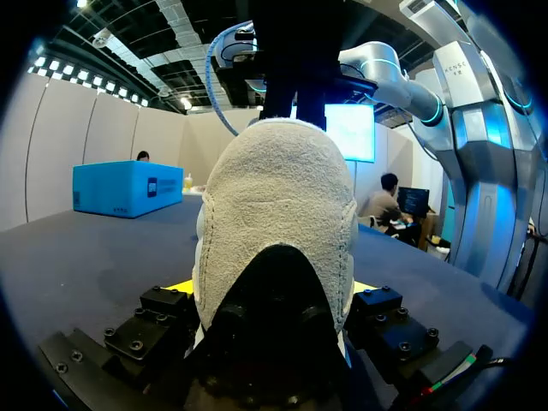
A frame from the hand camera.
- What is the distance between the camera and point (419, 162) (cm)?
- 221.0 centimeters
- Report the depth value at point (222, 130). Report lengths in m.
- 2.330 meters
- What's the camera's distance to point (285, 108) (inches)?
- 4.7 inches
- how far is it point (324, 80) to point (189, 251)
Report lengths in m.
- 0.253 meters
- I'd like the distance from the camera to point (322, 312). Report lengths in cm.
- 4.9 centimeters
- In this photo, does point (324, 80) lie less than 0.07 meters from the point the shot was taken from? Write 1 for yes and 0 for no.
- 0
